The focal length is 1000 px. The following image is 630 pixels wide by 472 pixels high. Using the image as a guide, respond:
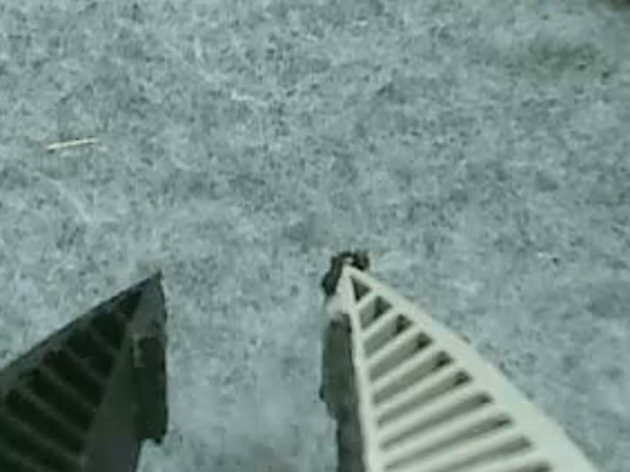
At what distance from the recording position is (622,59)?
0.148m

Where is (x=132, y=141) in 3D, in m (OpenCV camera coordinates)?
(-0.026, -0.014, 0.143)

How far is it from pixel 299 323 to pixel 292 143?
0.084 ft

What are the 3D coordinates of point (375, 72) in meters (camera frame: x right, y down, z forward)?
(0.009, -0.024, 0.146)

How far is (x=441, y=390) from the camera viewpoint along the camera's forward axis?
0.310 feet

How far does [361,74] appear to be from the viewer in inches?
5.74

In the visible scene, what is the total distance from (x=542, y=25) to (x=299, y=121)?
38mm

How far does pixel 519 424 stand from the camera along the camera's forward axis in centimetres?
8.9

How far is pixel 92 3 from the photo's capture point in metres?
0.145

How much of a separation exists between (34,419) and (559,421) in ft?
0.244

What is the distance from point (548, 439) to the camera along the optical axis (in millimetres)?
87

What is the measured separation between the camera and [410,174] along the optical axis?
0.145 meters

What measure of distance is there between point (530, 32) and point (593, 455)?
59mm

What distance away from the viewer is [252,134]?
5.68 inches

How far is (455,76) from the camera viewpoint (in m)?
0.146

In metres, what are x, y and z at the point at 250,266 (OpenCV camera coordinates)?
(-0.009, 0.004, 0.143)

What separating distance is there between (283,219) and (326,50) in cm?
2.6

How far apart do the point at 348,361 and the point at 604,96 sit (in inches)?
2.63
